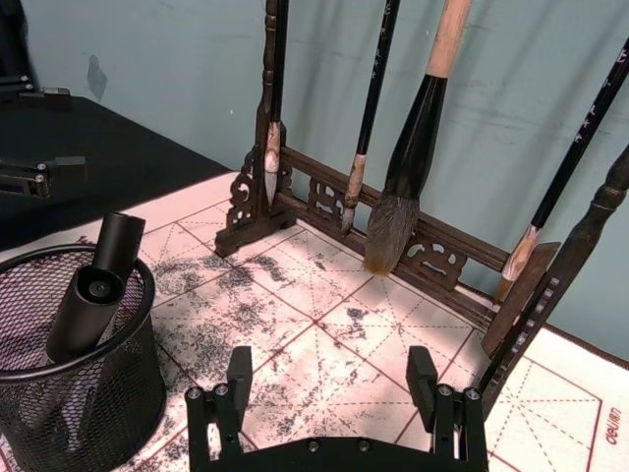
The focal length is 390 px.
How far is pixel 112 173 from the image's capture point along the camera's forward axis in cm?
48.4

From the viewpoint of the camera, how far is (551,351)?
12.53 inches

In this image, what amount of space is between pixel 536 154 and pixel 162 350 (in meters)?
0.33

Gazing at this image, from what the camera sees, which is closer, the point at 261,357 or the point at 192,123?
the point at 261,357

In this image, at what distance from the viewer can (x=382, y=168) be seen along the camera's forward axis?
15.77 inches

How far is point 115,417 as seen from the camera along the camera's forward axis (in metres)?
0.20

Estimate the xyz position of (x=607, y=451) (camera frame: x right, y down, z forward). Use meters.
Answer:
(0.194, 0.142, 0.253)

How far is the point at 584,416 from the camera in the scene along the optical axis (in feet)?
0.90

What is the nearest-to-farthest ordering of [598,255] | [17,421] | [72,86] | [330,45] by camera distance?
1. [17,421]
2. [598,255]
3. [330,45]
4. [72,86]

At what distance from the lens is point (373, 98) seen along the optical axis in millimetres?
250

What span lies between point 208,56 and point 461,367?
1.495ft

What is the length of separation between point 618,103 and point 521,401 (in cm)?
22.3

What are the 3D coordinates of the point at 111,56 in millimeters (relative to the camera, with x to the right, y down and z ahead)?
(-325, -291, 622)

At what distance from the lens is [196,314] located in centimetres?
30.9

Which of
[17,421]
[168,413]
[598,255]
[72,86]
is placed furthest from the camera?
[72,86]

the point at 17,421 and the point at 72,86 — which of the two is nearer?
the point at 17,421

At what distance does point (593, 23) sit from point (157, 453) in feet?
1.29

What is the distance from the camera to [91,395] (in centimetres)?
17.7

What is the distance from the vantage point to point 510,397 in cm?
27.8

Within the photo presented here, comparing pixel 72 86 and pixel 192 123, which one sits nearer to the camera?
pixel 192 123

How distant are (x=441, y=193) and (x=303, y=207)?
137mm

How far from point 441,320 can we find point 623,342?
148 millimetres

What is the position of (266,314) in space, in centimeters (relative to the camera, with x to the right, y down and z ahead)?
(-3.7, 6.4, 31.8)
